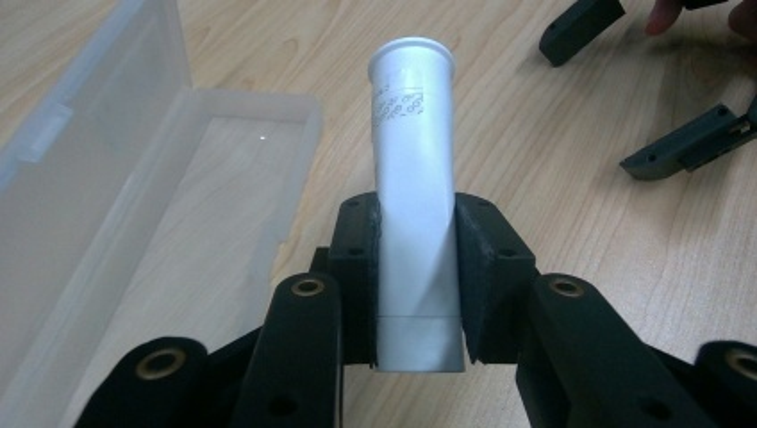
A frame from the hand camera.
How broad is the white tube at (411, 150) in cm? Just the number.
1.8
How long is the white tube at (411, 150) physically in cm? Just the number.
8.6
